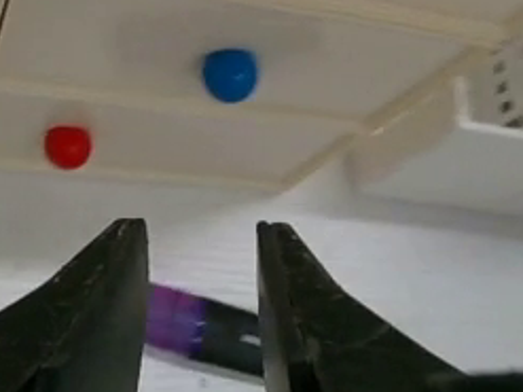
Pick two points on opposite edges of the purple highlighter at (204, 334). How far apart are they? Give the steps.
Real size ≈ 2.4 cm
Edge pixels: (198, 358), (214, 301)
Size in pixels = √((214 - 198)² + (358 - 301)²) = 59 px
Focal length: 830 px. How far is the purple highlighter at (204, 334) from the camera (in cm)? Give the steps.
Distance from the camera = focal length · real size / size in pixels = 830 · 2.4 / 59 = 33.8 cm
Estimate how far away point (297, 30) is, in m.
0.254
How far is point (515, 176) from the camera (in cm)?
39.7
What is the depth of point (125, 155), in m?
0.351
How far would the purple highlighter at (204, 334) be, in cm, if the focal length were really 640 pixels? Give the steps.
Distance from the camera = focal length · real size / size in pixels = 640 · 2.4 / 59 = 26.0 cm
